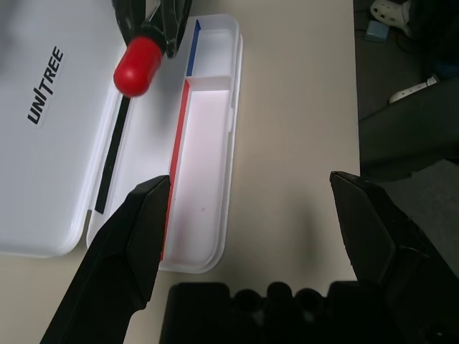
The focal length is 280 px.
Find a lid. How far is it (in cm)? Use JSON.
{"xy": [58, 103], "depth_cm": 17.8}
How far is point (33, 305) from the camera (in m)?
0.178
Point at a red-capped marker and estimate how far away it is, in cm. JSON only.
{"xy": [136, 69], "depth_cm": 10.2}
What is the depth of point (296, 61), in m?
0.220
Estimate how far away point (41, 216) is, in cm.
16.2
